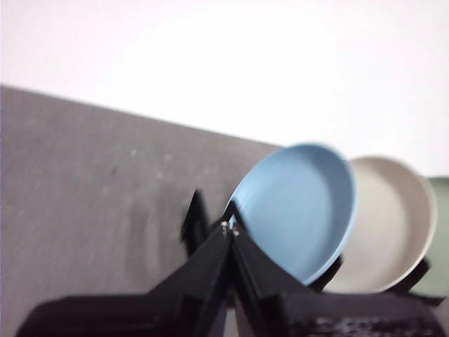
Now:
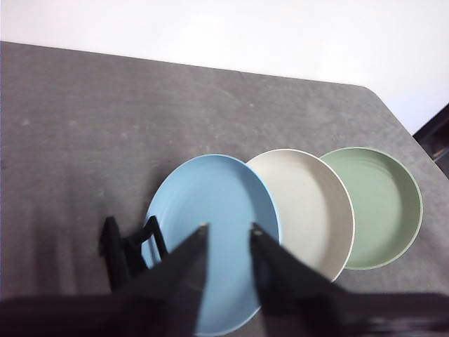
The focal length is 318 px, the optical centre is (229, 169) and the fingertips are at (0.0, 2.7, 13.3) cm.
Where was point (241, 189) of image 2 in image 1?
[321, 179]
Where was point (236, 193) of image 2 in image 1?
[316, 182]
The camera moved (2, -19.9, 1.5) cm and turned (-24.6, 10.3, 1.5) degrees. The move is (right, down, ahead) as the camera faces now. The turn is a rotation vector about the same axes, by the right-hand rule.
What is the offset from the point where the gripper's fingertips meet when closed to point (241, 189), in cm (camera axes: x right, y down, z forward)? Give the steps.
Same point in image 1: (321, 179)
Lens distortion: small
With the camera's turn undone = (321, 179) rotated by (24.6, -10.3, -1.5) degrees = (264, 35)
Parallax in y = 35 - 189 = -154 px
Pixels from centre = 35 - 169 = -134 px
Depth = (focal length · move down - pixels from centre · move ahead) / parallax = (318 · (-19.9) - (-134) · 1.5) / (-154) = (-6328.2 - (-201)) / (-154) = -6127.2 / (-154) = 39.8 cm
Right of the camera = (x - centre x) · depth / focal length = (241 - 229) · 39.8 / 318 = 1.5 cm
Down from the camera = (y - centre y) · depth / focal length = (189 - 169) · 39.8 / 318 = 2.5 cm
From the fingertips = (right, down, depth) - fingertips = (1.5, 2.5, 39.8) - (0.0, 2.7, 13.3) = (1.5, -0.2, 26.5) cm
Would closing now pinch that exact spot? no
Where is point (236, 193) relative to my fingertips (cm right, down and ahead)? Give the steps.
Same point in image 1: (316, 182)
Lens distortion: small
With the camera's turn undone = (316, 182) rotated by (24.6, -10.3, -1.5) degrees = (259, 39)
Parallax in y = 39 - 193 = -154 px
Pixels from centre = 39 - 169 = -130 px
Depth = (focal length · move down - pixels from centre · move ahead) / parallax = (318 · (-19.9) - (-130) · 1.5) / (-154) = (-6328.2 - (-195)) / (-154) = -6133.2 / (-154) = 39.8 cm
Right of the camera = (x - centre x) · depth / focal length = (236 - 229) · 39.8 / 318 = 0.9 cm
Down from the camera = (y - centre y) · depth / focal length = (193 - 169) · 39.8 / 318 = 3.0 cm
From the fingertips = (right, down, depth) - fingertips = (0.9, 3.0, 39.8) - (0.0, 2.7, 13.3) = (0.9, 0.3, 26.5) cm
Would closing now pinch that exact spot? no
